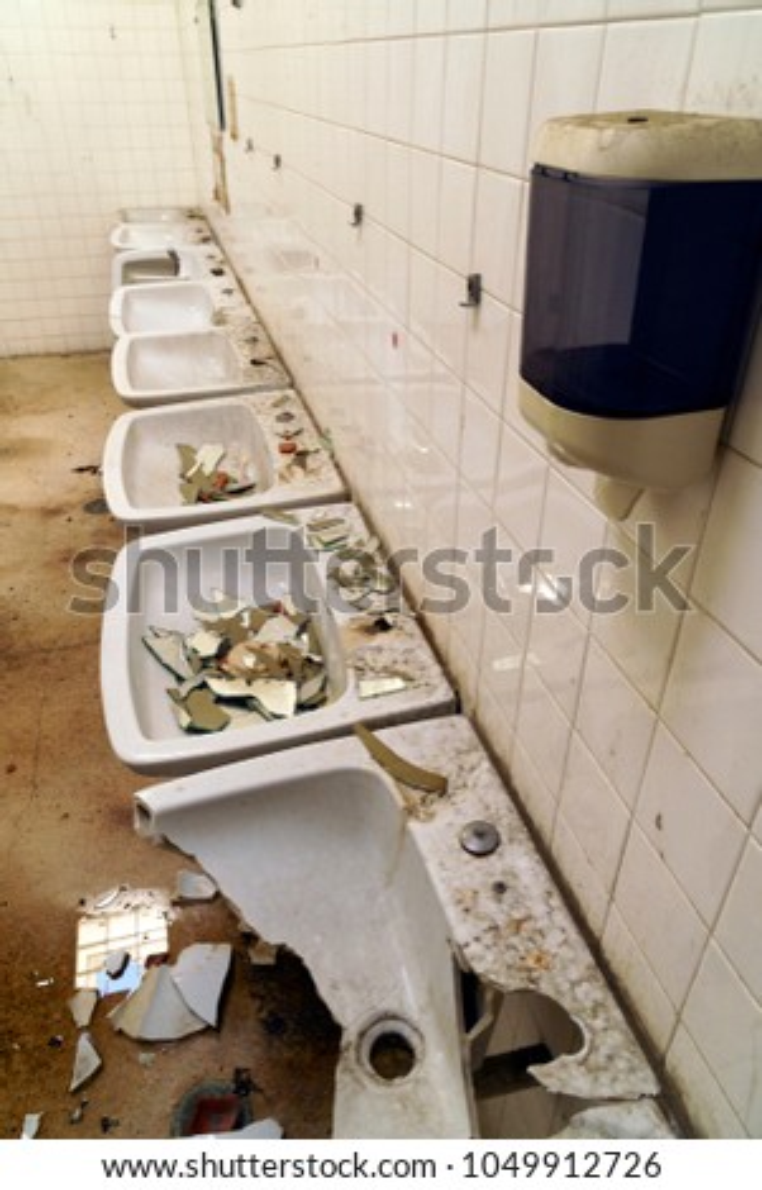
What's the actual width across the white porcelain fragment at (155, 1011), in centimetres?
13.9
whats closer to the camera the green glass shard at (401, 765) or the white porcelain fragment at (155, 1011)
green glass shard
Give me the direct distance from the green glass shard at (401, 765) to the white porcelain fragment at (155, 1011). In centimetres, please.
65.8
